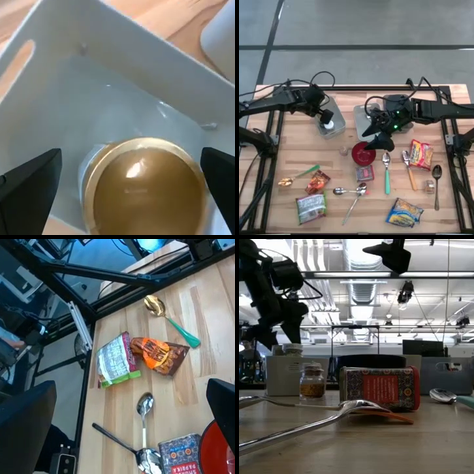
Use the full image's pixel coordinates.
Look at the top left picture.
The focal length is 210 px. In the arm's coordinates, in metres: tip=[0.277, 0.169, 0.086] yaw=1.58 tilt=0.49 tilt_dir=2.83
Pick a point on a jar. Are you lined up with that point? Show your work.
Jar: at (145, 185)
Spot straight below the gripper: (132, 156)
Gap right in the picture ≈ 0.003 m
Gap up in the picture ≈ -0.012 m
Picture right, in the arm's axes = (cos(yaw), sin(yaw)) = (cos(1.58), sin(1.58)) = (-0.009, 1.000)
Picture up, in the arm's axes = (-sin(yaw), cos(yaw)) = (-1.000, -0.009)
Move = gap right × picture right + gap up × picture up = 0.003 × (-0.009, 1.000) + (-0.012) × (-1.000, -0.009) = (0.012, 0.003) m
Goal = tip + move = (0.277, 0.169) + (0.012, 0.003) = (0.289, 0.172) m
Distance to move = √(0.012² + 0.003²) = 0.012 m
Lined up (within 0.02 m)? 0.012 < 0.02, so yes
